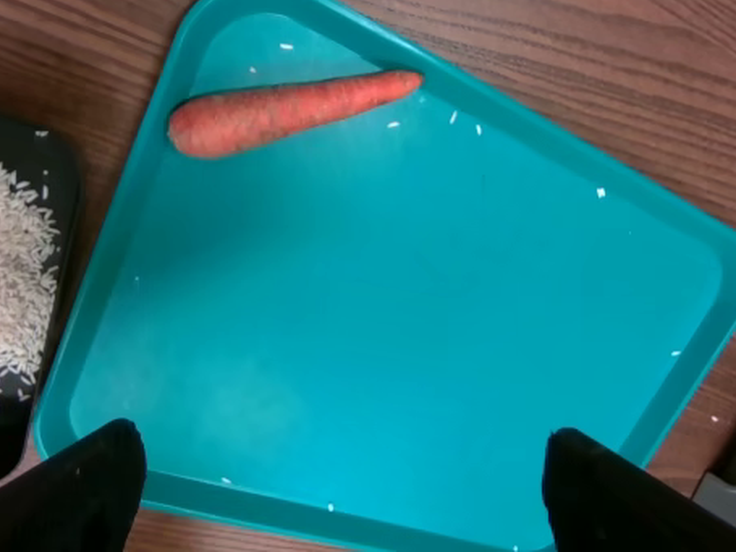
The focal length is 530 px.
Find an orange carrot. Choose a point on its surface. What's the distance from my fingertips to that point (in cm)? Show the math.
Where the fingertips would meet: pixel (340, 448), depth ≈ 9.5 cm
Orange carrot: pixel (288, 109), depth ≈ 25.0 cm
Ahead = object depth - fingertip depth = 25.0 - 9.5 = 15.5 cm
Right of the fingertips ≈ -2.6 cm
Down from the fingertips ≈ -10.6 cm
Total distance = √(ahead² + right² + down²) = √(15.5² + (-2.6)² + (-10.6)²) = 19.0 cm
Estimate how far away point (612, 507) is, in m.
0.072
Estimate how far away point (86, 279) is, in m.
0.263
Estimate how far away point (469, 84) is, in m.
0.276
